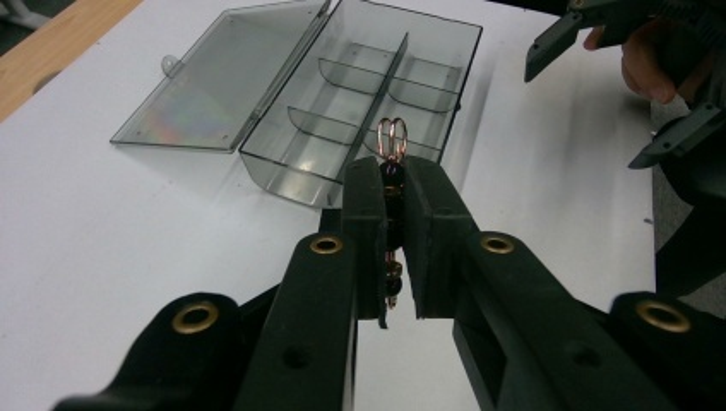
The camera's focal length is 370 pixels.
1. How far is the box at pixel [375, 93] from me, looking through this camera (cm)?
31.3 cm
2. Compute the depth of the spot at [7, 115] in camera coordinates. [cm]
32.6 cm
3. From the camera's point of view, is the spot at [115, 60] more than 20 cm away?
Yes
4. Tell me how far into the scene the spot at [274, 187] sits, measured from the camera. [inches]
10.2 in
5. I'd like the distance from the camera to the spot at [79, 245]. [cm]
25.1 cm
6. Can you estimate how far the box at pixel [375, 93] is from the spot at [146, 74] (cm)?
20.8 cm
